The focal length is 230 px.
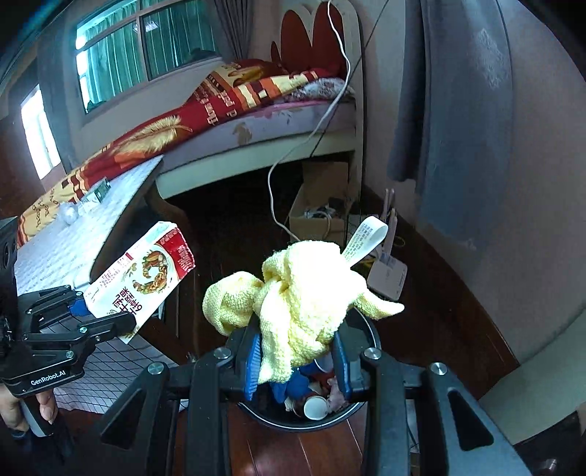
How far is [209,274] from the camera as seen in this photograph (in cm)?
78.9

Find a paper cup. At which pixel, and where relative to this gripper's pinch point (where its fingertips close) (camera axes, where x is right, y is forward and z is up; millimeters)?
[314, 406], offset (37, 229, -260)

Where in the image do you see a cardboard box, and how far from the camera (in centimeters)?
(322, 201), 95.2 centimeters

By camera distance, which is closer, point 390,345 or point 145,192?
point 145,192

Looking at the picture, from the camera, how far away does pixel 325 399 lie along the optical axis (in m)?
0.367

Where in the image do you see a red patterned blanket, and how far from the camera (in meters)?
(182, 121), 0.566 meters

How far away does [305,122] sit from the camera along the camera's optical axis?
2.260 feet

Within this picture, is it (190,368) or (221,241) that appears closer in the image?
(190,368)

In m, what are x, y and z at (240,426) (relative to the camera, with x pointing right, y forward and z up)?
(-0.131, 0.407, -0.415)

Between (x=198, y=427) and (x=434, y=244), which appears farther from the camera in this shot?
(x=434, y=244)

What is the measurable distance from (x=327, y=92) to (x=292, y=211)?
1.531 feet

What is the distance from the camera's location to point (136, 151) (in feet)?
1.766

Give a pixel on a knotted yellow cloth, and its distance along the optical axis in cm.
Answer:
(300, 297), 8.8 cm

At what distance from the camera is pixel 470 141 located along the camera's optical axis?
0.772 ft

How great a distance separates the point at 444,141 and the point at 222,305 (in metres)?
0.405

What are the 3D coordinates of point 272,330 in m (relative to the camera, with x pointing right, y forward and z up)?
(-0.009, 0.085, -0.031)

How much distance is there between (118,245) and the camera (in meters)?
0.270

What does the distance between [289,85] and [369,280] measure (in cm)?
68.1

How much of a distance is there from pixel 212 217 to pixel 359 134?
2.556 ft

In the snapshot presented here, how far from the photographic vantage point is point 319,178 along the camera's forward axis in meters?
0.904

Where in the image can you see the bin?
[370,329]

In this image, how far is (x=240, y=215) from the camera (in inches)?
40.71
